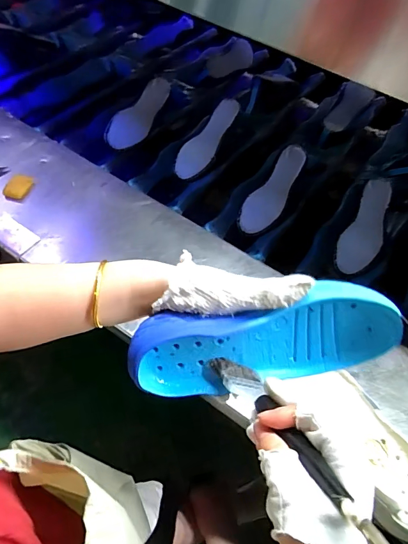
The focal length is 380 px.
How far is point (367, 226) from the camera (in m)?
0.723
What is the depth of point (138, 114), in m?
0.844
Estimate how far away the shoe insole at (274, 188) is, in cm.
76.4
